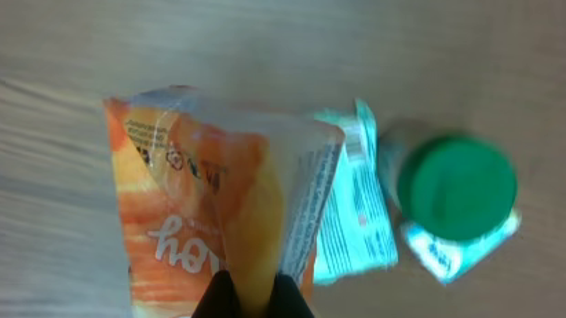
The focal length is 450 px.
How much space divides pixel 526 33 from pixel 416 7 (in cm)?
8.7

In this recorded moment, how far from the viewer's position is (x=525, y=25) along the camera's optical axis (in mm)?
330

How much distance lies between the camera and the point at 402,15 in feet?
1.047

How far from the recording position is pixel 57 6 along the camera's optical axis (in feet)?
0.967

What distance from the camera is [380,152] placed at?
32.1cm

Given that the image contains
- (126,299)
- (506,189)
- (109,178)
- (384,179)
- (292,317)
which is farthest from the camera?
(126,299)

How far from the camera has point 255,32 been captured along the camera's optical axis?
0.312 m

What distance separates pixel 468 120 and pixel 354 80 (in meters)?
0.094

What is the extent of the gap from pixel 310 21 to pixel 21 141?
0.225 metres

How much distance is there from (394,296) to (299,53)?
0.690 feet

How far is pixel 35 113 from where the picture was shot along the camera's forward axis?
0.310 metres

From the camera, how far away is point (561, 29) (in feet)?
1.092

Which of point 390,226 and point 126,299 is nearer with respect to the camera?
point 390,226

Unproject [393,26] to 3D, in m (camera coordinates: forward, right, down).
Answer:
(0.320, 0.079, -0.096)

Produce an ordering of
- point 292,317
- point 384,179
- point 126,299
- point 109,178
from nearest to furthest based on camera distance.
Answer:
point 292,317, point 384,179, point 109,178, point 126,299

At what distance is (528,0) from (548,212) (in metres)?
0.168

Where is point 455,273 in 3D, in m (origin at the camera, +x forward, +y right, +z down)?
(0.339, 0.126, 0.084)

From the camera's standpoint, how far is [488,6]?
324mm

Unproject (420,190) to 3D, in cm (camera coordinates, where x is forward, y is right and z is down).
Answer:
(26.5, 8.0, 1.8)

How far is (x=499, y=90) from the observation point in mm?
339

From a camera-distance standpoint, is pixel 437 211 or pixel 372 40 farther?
pixel 372 40

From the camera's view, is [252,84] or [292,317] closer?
[292,317]

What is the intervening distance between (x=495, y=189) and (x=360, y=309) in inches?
6.30
